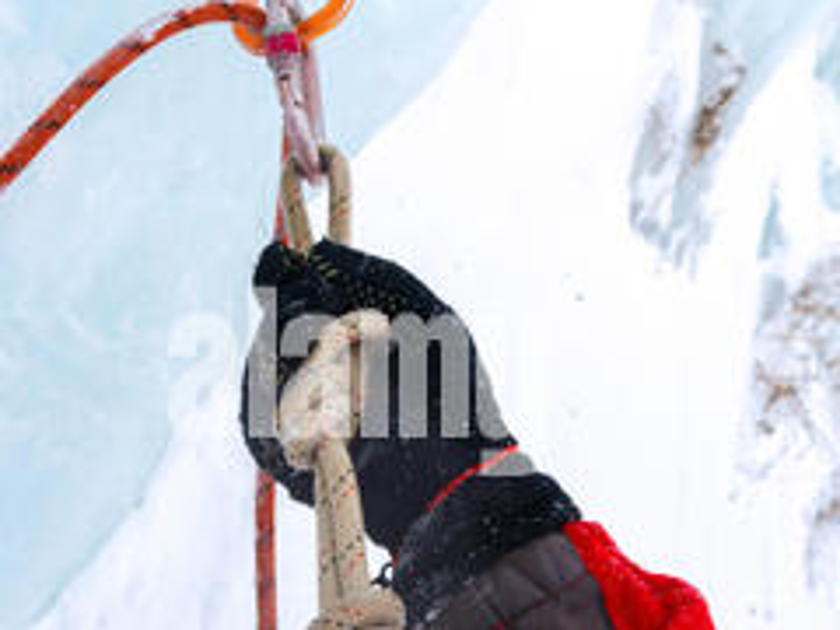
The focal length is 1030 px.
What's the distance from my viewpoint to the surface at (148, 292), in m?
From the viewpoint of this photo, the surface at (148, 292) is 1.035 metres away.
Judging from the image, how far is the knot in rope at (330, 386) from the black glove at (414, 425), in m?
Taking depth into account, the knot in rope at (330, 386) and the black glove at (414, 425) are 0.071 metres apart.
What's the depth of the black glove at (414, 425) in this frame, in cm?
In camera coordinates, the black glove at (414, 425) has a depth of 51.9 centimetres.
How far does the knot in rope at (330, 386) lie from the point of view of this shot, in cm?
The knot in rope at (330, 386) is at a depth of 46.3 centimetres.
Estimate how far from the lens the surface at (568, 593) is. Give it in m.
Along the camera's viewing axis, the surface at (568, 593) is 0.413 metres out.
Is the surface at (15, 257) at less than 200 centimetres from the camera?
Yes.
